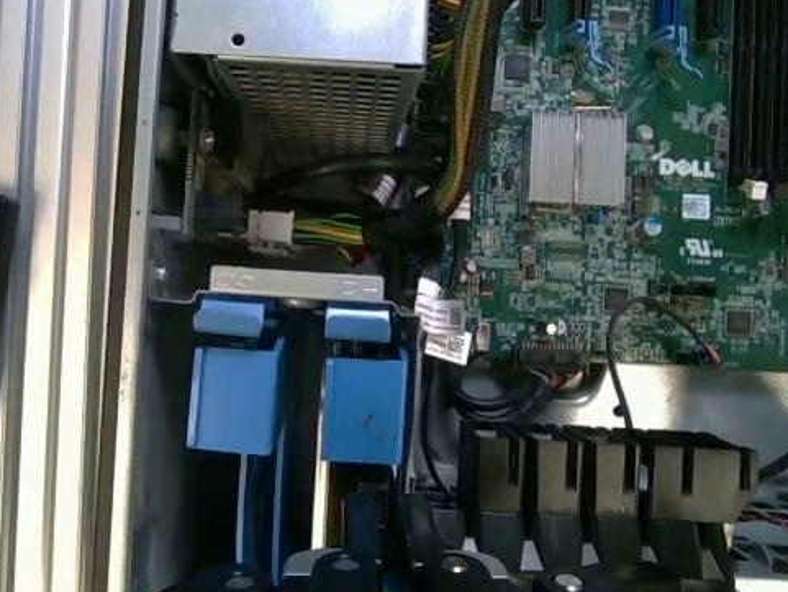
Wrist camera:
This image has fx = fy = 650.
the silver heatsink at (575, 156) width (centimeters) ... 4.3
